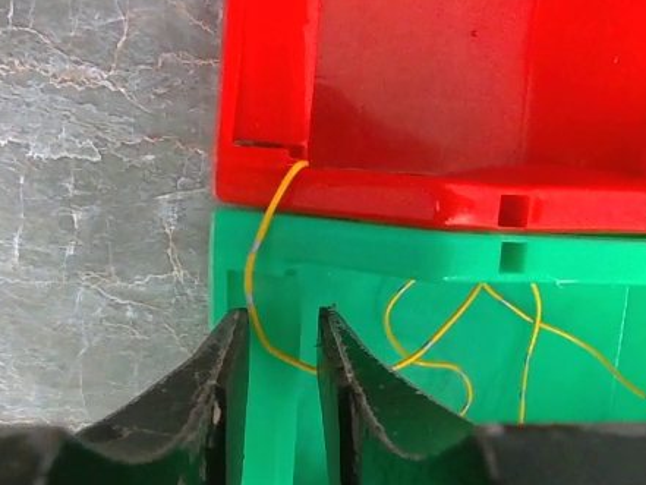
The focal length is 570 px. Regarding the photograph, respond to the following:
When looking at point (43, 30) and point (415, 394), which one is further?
point (43, 30)

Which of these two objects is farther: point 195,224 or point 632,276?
point 195,224

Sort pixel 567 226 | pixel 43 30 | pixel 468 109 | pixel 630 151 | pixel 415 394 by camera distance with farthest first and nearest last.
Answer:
pixel 630 151, pixel 468 109, pixel 43 30, pixel 567 226, pixel 415 394

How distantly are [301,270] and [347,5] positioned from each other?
94 millimetres

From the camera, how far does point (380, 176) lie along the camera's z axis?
127mm

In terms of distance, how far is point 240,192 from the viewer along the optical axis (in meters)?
0.146

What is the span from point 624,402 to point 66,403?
0.210 m

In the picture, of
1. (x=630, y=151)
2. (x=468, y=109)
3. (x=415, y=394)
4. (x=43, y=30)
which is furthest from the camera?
(x=630, y=151)

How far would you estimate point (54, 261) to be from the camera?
6.58 inches

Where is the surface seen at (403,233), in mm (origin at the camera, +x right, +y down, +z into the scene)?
(17, -2, 121)

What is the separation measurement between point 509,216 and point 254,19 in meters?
0.077

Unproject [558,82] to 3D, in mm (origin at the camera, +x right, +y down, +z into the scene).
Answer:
(85, -58, 212)

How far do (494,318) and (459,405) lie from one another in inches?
1.37

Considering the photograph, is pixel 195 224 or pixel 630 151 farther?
pixel 630 151

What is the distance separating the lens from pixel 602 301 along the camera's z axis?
0.230m

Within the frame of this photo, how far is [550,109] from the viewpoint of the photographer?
8.35 inches

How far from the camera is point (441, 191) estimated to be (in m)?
0.119

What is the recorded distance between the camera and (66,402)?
0.173 metres

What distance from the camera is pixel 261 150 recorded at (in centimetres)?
14.1

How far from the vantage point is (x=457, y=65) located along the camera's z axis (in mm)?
198

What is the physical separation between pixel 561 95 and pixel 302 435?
0.153m

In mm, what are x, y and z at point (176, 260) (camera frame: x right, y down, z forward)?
(-46, 6, 179)

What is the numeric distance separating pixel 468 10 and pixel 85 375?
0.569 feet
